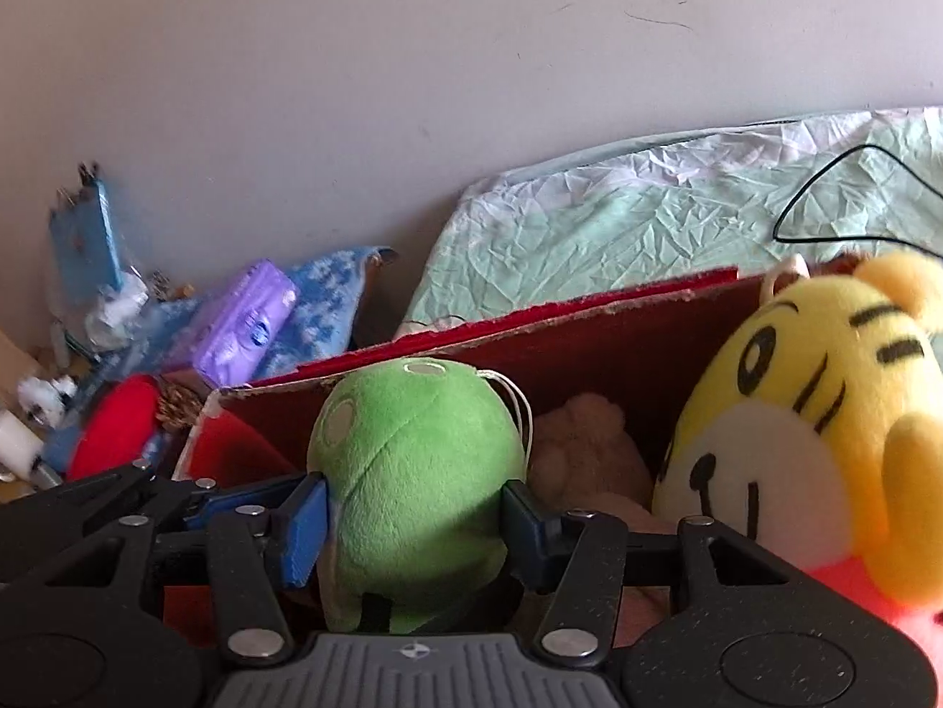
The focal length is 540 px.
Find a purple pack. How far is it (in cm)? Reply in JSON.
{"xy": [220, 348], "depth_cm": 50.0}
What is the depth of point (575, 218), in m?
0.45
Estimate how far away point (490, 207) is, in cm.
52.2
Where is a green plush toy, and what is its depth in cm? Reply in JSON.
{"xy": [415, 446], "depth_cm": 12.7}
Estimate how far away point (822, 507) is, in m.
0.09
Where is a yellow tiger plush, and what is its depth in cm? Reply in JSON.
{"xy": [818, 435], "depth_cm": 9.5}
